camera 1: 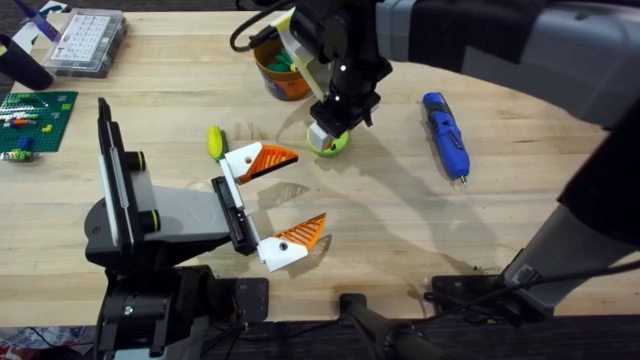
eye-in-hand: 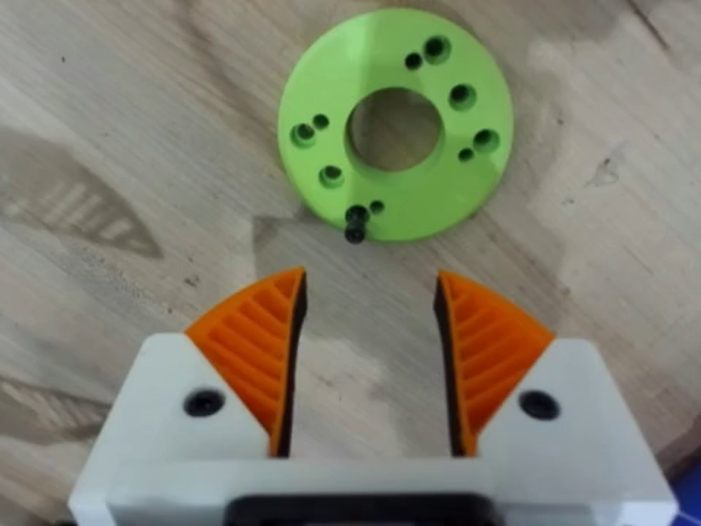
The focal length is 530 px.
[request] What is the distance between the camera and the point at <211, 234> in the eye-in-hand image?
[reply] ~0.238 m.
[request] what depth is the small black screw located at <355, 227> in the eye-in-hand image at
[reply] ~0.204 m.
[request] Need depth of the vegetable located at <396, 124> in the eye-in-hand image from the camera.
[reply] ~0.208 m.
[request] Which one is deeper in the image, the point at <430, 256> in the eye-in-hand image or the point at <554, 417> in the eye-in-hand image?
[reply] The point at <430, 256> in the eye-in-hand image.
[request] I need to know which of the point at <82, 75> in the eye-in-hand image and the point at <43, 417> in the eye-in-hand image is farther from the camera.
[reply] The point at <43, 417> in the eye-in-hand image.
